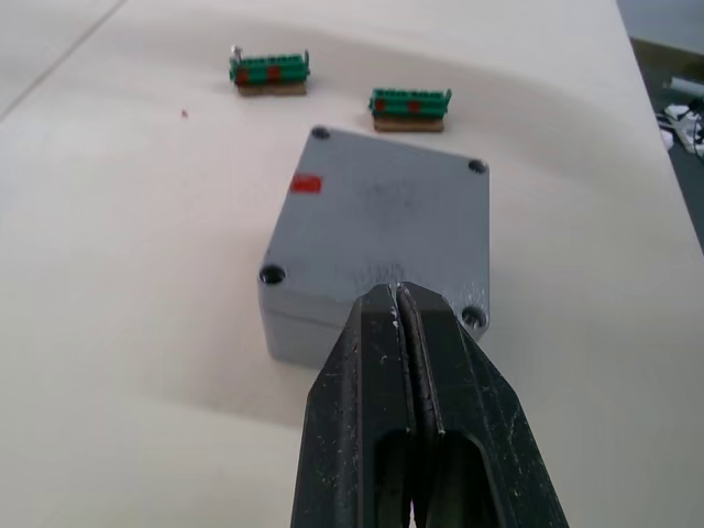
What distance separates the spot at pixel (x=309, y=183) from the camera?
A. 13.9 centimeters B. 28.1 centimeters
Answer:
A
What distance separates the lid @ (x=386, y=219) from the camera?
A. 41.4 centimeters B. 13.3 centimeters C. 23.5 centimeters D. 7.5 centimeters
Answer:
B
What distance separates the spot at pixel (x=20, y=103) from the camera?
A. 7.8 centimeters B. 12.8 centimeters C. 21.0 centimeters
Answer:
C
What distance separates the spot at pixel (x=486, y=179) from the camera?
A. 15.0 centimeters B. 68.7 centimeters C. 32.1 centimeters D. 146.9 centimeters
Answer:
A
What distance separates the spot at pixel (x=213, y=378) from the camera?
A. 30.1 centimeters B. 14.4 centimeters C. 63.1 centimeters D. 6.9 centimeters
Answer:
B
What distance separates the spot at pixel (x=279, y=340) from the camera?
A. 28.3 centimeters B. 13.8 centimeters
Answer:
B
